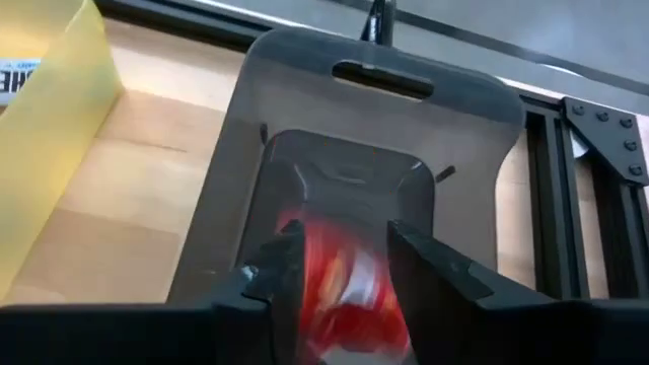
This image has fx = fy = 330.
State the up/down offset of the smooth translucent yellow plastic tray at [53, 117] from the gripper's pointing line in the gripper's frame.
up by 28 millimeters
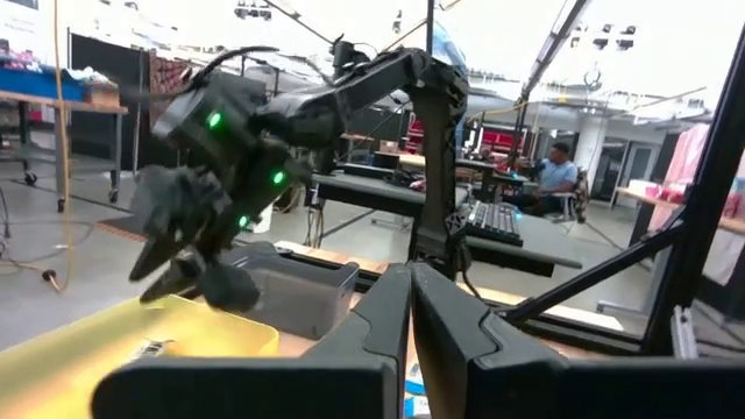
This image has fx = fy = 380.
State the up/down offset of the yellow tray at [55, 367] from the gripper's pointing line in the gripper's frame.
down by 220 millimeters
